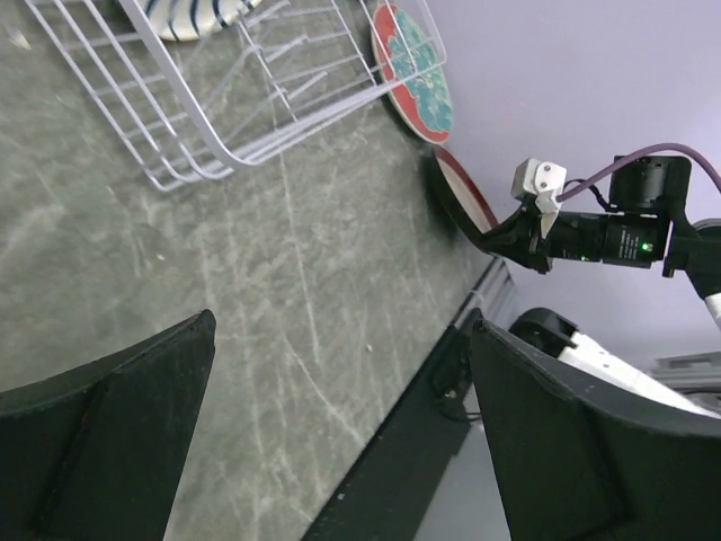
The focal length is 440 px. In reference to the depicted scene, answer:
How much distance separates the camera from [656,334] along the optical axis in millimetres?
773

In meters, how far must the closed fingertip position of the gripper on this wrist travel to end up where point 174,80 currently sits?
0.167

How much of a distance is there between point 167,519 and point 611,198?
50.4 cm

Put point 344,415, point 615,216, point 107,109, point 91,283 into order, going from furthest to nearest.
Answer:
point 615,216 > point 344,415 > point 107,109 > point 91,283

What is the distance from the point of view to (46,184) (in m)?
0.273

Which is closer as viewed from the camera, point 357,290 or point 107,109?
point 107,109

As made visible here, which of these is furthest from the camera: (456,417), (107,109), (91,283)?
(456,417)

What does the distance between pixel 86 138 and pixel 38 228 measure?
0.240 feet

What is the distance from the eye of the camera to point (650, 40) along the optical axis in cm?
60.6

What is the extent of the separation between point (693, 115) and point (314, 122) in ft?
1.769

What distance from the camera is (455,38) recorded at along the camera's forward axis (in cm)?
72.9

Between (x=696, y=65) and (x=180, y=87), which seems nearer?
(x=180, y=87)

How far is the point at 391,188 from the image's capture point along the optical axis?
0.591 metres

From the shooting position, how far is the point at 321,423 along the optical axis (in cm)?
40.9

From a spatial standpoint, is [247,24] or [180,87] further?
[247,24]

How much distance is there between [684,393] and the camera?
2.336 feet

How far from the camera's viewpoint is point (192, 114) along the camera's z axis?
0.232 metres

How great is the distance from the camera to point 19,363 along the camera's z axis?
0.244 meters

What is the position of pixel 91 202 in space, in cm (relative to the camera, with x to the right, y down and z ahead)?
(-17.8, -4.7, 29.2)

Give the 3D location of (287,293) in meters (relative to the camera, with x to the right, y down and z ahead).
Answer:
(-0.066, 0.019, 0.410)

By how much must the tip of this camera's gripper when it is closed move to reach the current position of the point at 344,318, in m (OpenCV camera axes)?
(-0.010, 0.029, 0.314)

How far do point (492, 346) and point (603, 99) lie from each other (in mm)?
692

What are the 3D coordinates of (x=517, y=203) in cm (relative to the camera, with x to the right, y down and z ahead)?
(28.3, -12.5, 78.5)

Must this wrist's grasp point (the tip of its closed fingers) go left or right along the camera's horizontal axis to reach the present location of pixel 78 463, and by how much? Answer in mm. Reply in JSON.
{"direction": "left", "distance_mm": 44}

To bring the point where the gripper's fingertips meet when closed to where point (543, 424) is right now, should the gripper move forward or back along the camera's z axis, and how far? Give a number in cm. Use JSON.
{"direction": "back", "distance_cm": 6.1}

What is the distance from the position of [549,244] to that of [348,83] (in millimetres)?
317
